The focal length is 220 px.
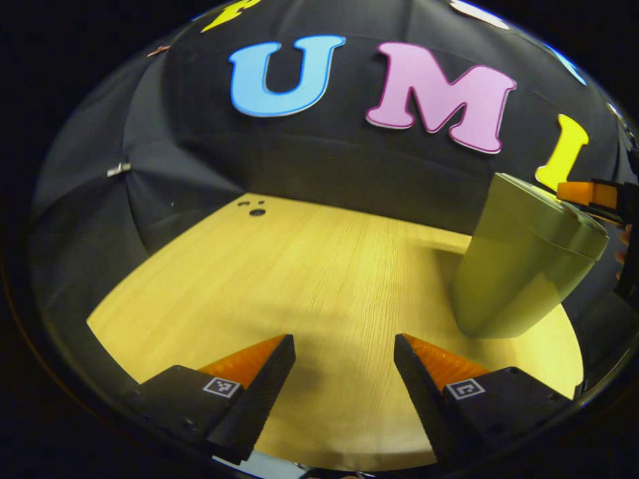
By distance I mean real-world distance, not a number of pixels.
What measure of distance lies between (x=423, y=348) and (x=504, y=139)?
573mm

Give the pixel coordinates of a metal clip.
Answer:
(118,169)

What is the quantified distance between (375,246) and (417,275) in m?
0.142

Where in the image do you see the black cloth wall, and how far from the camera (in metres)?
(329, 159), 0.553 metres

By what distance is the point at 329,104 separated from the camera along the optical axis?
43.5 cm

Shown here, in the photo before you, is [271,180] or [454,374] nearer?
[454,374]

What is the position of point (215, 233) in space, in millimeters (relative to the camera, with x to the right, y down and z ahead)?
(-296, -22, 558)

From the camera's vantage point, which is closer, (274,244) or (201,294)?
(201,294)

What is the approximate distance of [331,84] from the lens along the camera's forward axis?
0.396 metres

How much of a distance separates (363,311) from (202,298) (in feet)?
1.004

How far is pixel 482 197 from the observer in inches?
17.68

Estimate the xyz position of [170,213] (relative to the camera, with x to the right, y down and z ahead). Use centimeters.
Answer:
(-58.7, -11.6, 68.3)

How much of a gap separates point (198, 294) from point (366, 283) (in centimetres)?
34.2

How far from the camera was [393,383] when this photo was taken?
223 mm

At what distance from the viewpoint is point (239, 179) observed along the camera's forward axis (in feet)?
2.239

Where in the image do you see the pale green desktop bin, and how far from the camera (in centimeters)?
(519, 269), 18.3 centimeters

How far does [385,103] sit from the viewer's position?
39.7cm

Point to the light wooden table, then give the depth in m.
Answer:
(289, 279), 0.420 m

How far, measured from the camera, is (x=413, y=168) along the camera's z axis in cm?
49.5

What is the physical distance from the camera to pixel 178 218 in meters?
0.708

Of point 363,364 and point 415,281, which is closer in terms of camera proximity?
point 363,364
